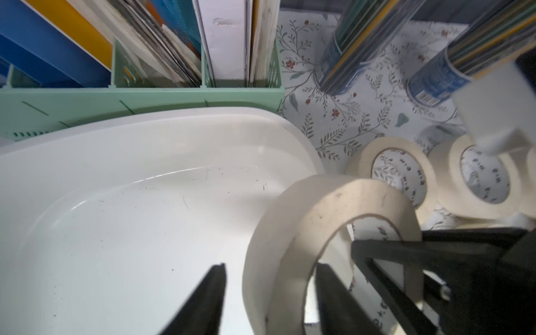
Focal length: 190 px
Q: From fingertips to the roll at [360, 164], what's the distance?
A: ~20.0cm
